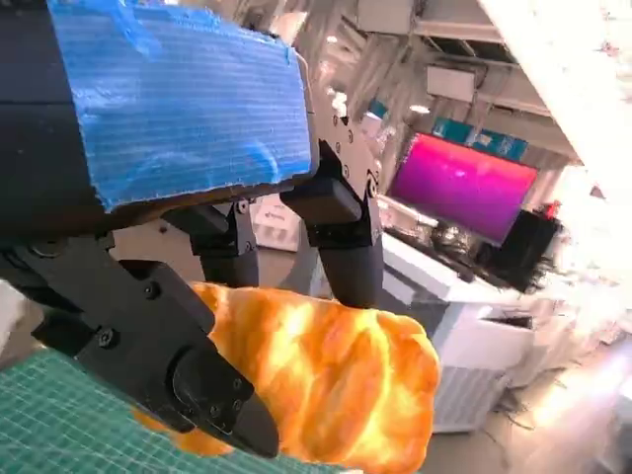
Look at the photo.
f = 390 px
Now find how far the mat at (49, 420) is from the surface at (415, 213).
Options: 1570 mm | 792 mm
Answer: 1570 mm
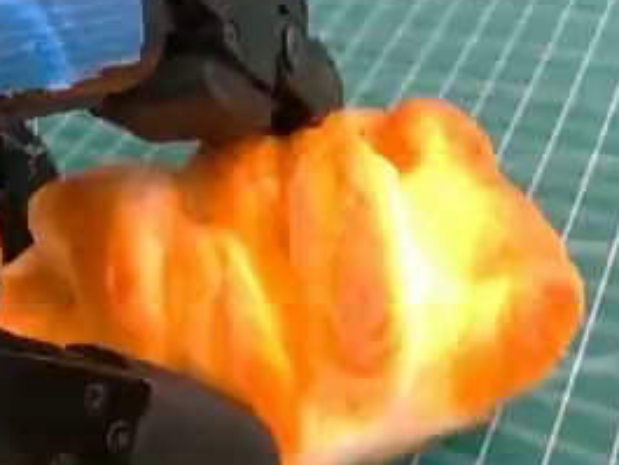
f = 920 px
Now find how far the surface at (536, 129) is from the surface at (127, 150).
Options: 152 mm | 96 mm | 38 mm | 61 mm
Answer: 96 mm
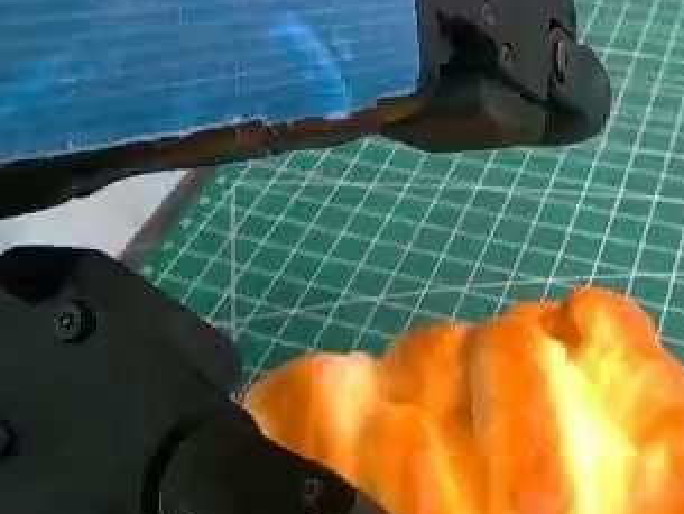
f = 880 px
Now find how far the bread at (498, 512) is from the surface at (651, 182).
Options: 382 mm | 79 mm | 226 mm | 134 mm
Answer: 134 mm
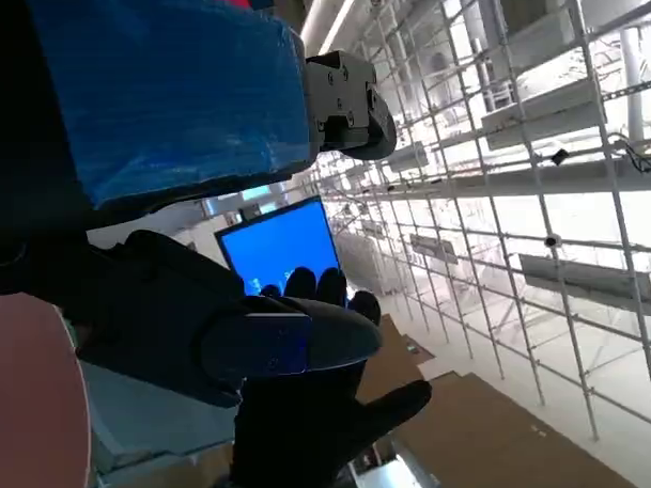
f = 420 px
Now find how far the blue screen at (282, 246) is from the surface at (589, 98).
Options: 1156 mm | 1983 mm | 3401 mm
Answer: 1983 mm
